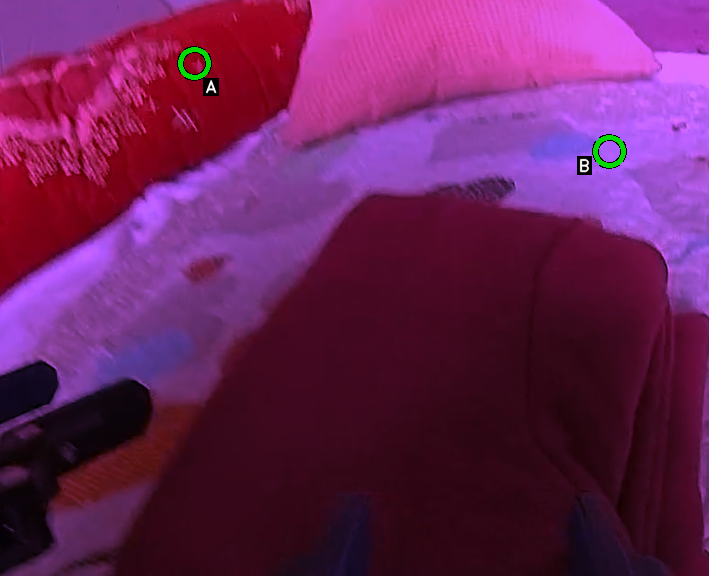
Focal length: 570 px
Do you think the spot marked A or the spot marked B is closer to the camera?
The spot marked B.
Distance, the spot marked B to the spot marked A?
About 544 mm.
